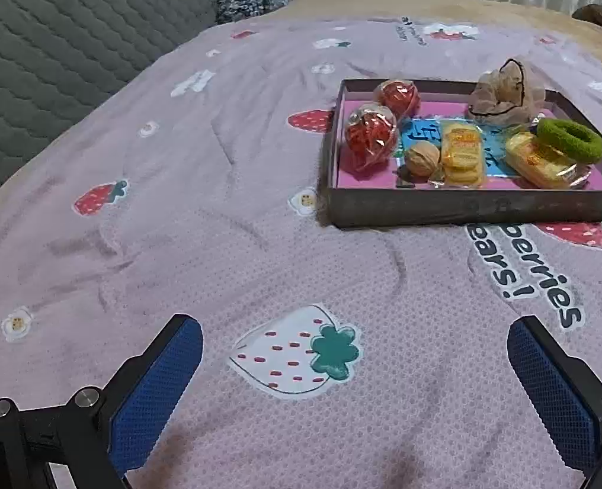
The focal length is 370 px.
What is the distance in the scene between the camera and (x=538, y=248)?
0.805 ft

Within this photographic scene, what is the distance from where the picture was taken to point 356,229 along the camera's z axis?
0.290 metres

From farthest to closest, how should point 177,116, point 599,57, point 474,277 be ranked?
point 599,57, point 177,116, point 474,277

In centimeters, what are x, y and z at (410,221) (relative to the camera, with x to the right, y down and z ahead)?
(8.8, -1.8, 28.5)

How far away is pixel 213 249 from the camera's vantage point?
0.277m

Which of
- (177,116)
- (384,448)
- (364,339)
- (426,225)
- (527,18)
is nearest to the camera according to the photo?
(384,448)

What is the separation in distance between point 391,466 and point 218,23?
1.310m

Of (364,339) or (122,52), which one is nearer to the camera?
(364,339)

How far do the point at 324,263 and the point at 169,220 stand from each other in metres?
0.142

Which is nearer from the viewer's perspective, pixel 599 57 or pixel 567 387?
pixel 567 387

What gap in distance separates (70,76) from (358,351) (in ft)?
2.242

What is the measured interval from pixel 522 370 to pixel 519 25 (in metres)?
1.163

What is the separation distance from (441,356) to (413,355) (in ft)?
0.054

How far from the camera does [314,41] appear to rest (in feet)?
2.090

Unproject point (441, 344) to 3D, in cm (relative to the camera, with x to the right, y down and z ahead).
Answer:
(8.1, 6.1, 20.1)

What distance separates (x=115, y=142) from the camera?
0.418m

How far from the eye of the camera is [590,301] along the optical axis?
194 mm

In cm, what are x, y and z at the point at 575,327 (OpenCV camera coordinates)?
(17.3, 5.9, 18.4)

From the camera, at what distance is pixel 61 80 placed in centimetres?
51.5

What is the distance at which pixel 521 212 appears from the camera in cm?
26.5

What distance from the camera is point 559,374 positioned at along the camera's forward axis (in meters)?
0.072

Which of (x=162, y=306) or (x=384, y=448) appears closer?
(x=384, y=448)

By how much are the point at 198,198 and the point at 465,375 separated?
26.0 cm
